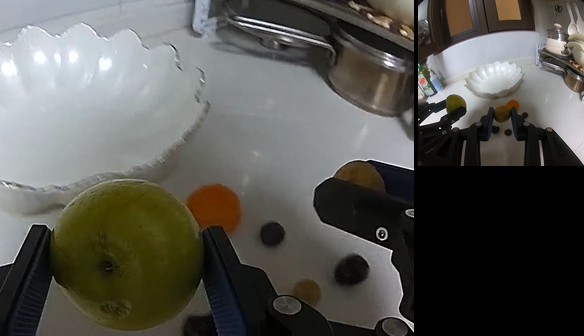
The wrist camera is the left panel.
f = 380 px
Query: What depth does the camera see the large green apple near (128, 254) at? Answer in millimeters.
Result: 97 millimeters
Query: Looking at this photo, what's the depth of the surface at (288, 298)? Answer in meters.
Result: 0.085 meters
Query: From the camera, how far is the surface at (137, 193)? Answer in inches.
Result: 4.2 inches
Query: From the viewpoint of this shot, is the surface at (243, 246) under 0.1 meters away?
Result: No
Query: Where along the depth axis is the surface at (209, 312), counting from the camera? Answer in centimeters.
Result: 25.7 centimeters
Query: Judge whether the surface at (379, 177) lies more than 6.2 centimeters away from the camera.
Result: Yes
